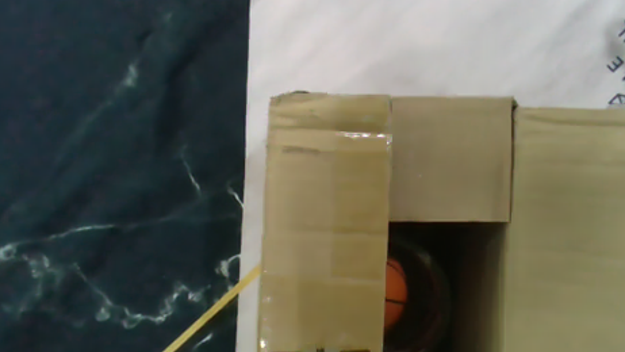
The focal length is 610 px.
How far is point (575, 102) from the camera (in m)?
0.42
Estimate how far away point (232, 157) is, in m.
0.41
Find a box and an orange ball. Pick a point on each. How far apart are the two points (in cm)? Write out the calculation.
Box: pixel (518, 191), depth ≈ 27.5 cm
Orange ball: pixel (395, 278), depth ≈ 36.2 cm
Offset in the image plane ≈ 6.9 cm
Depth offset = 36.2 - 27.5 = 8.7 cm
Total distance = sqrt(offset in the image plane^2 + depth offset^2) = sqrt(6.9^2 + 8.7^2) = 11.1 cm
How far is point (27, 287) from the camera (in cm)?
39.5
